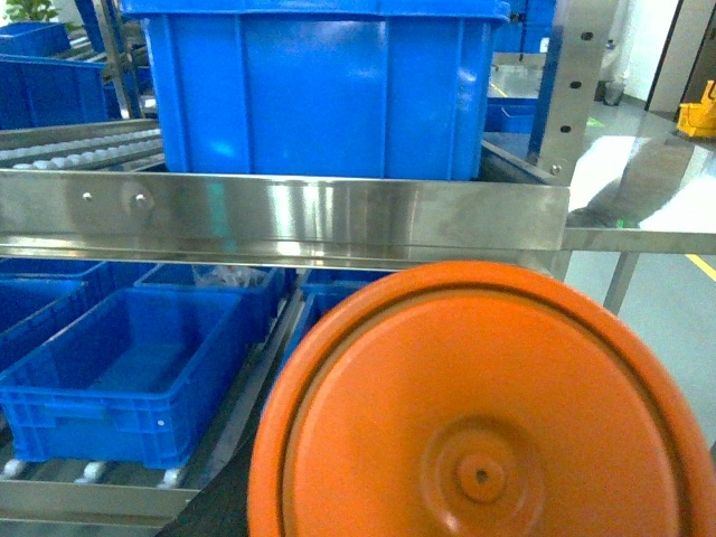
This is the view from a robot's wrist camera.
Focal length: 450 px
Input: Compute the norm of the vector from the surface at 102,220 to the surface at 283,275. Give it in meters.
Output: 0.886 meters
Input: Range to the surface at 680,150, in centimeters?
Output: 107.8 centimeters
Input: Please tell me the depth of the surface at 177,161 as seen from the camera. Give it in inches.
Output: 18.4 inches
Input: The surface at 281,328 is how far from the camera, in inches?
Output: 49.7 inches
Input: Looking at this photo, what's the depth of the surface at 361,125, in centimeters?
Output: 43.8 centimeters
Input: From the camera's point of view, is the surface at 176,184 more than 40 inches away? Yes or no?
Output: no
